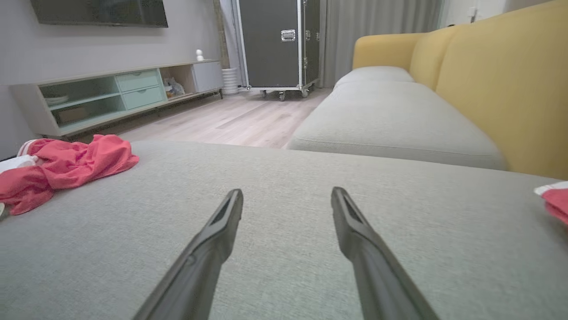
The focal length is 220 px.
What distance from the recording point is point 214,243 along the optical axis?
2.96 inches

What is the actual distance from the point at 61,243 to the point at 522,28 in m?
1.090

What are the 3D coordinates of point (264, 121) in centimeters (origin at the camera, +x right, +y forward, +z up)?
(-18.0, 200.9, 51.8)

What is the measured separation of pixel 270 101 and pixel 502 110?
245.7 cm

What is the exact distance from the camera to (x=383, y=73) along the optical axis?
1.808 metres

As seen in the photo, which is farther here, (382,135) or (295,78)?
(295,78)

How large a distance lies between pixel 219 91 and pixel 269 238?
3.271 metres

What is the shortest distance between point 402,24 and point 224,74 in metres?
2.509

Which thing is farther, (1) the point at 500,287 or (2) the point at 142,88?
(2) the point at 142,88

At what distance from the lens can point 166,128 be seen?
6.535 feet

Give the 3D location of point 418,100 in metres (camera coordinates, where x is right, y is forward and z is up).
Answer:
(0.543, 0.877, 0.314)

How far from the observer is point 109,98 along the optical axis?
1911 mm

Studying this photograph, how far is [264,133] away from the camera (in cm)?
172.1

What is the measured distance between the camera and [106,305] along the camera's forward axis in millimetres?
184

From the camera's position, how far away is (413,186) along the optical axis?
0.306m

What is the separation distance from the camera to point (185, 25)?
2726 millimetres

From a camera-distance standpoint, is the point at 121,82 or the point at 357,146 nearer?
the point at 357,146
